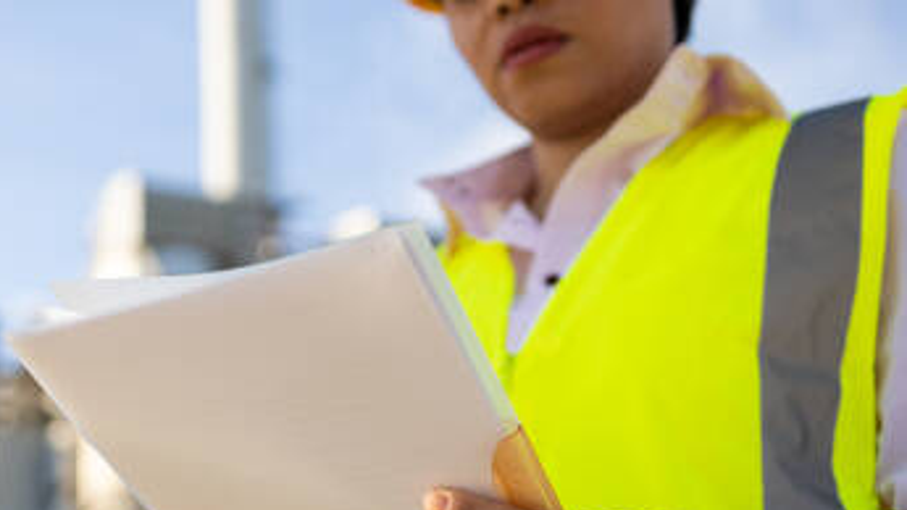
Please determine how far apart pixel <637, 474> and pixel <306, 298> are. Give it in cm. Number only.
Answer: 24.4
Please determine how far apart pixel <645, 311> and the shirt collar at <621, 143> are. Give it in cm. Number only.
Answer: 15.8
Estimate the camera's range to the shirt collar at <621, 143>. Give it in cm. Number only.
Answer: 107.3
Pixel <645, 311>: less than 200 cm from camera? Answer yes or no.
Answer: yes
